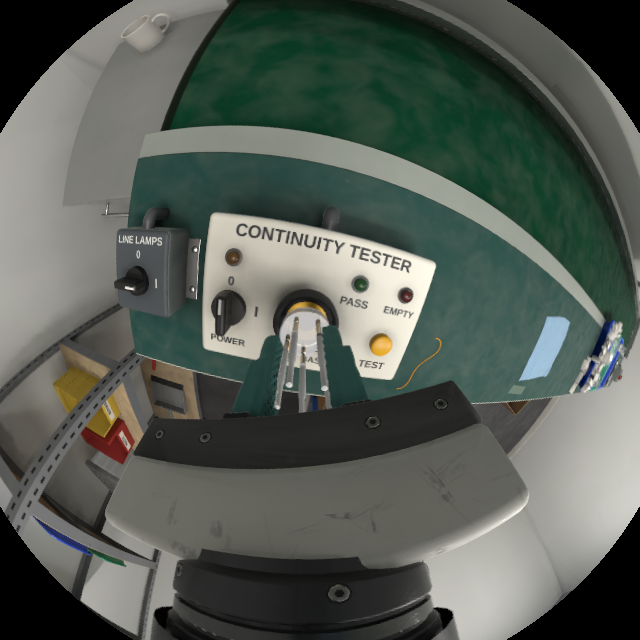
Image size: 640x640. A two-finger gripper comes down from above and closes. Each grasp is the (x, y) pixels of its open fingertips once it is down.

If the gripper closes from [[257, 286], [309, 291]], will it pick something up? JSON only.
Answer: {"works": false, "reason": "misses"}

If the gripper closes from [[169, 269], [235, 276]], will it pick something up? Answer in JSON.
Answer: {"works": false, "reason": "slips"}

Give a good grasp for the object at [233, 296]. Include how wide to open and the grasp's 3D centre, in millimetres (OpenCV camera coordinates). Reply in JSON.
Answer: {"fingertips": [[211, 306], [256, 313]], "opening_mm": 41, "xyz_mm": [-73, -9, 177]}

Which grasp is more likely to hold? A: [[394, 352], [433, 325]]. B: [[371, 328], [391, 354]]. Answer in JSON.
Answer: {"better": "B", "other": "misses"}

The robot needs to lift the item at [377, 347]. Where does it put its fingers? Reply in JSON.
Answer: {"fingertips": [[360, 354], [399, 331]]}

